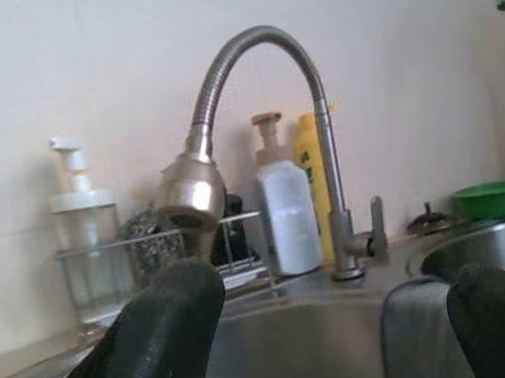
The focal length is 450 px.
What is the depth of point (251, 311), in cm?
45.0
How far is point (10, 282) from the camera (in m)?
0.44
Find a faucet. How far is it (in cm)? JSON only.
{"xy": [190, 190], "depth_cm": 26.4}
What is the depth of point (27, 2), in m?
0.44
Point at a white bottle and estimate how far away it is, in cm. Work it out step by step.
Location: (282, 181)
Endpoints: (266, 114), (304, 272)
Size in pixels = √((304 - 266)² + (272 - 114)²) = 163 px
True size ≈ 19.0 cm
Distance from the camera = focal length · true size / size in pixels = 450 · 19.0 / 163 = 52.5 cm
